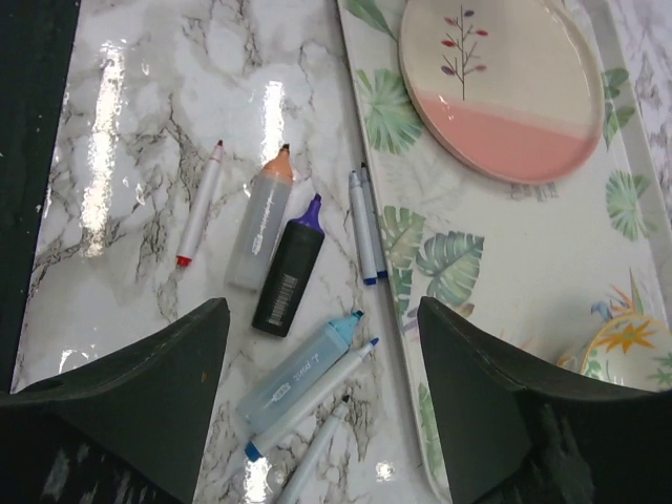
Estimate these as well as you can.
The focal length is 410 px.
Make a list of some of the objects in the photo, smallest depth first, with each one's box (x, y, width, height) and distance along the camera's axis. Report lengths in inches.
1. blue marker pen: [245, 338, 133, 124]; 9.7 in
2. blue marker pen: [236, 311, 127, 123]; 9.9 in
3. red marker pen: [177, 141, 46, 126]; 10.2 in
4. orange highlighter: [227, 144, 66, 147]; 10.4 in
5. black purple highlighter: [252, 194, 72, 143]; 10.6 in
6. blue marker pen: [349, 170, 28, 116]; 11.7 in
7. blue marker pen: [360, 163, 28, 115]; 11.8 in
8. floral cup: [558, 314, 114, 78]; 12.9 in
9. leaf print tray: [339, 0, 333, 502]; 13.6 in
10. pink and white plate: [399, 0, 205, 184]; 14.0 in

